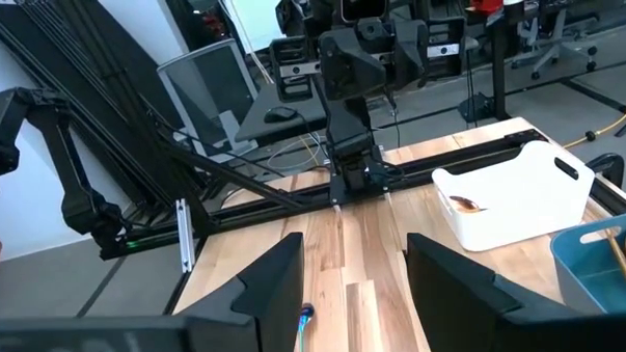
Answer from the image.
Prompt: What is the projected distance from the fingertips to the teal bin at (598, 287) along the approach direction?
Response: Around 23.9 centimetres forward.

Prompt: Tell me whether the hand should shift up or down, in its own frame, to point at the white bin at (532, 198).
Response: You'd move down.

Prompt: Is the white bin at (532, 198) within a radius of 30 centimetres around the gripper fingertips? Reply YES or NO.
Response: NO

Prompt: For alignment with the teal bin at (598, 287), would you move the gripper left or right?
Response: Easy: right.

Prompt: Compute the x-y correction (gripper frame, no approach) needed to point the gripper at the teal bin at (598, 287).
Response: It's 31.6 centimetres right and 20.0 centimetres down in the gripper's frame.

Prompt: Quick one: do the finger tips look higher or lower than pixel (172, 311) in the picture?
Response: The finger tips are higher in the picture.

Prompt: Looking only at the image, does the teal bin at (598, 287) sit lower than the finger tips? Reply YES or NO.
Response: YES.

